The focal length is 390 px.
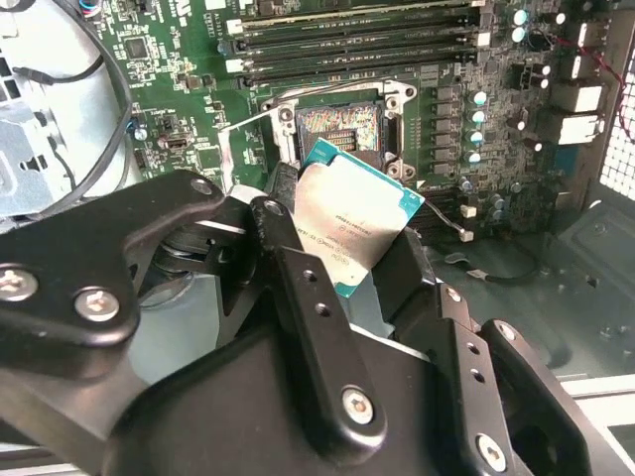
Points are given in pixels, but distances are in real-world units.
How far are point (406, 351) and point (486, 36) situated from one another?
215 mm

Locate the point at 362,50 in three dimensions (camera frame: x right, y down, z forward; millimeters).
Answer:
(29, -116, 243)

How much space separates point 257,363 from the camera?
70 mm

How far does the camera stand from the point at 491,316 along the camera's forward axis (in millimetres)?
243

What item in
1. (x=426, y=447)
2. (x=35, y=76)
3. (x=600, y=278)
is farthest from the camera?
(x=35, y=76)

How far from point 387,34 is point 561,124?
0.12m

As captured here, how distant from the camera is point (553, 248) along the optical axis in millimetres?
269

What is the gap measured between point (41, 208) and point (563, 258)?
0.31 metres

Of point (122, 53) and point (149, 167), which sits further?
point (149, 167)

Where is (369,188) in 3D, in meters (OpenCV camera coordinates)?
(0.019, -0.016, 0.137)

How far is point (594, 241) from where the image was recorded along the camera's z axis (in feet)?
0.78

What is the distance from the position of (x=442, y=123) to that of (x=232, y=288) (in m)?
0.21

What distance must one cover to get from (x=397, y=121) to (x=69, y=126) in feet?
0.74

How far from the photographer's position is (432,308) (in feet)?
0.37

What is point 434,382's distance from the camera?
0.09m

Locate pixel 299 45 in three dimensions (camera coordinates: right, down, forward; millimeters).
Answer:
(-10, -118, 241)

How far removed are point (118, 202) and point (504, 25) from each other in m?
0.26

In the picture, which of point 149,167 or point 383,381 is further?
point 149,167

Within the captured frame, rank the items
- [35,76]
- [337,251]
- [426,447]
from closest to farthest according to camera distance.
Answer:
[426,447] < [337,251] < [35,76]

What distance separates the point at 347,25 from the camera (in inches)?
9.32

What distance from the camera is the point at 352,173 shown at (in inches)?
5.30

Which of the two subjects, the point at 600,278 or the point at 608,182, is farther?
the point at 608,182

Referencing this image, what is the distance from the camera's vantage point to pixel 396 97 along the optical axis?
0.843 feet
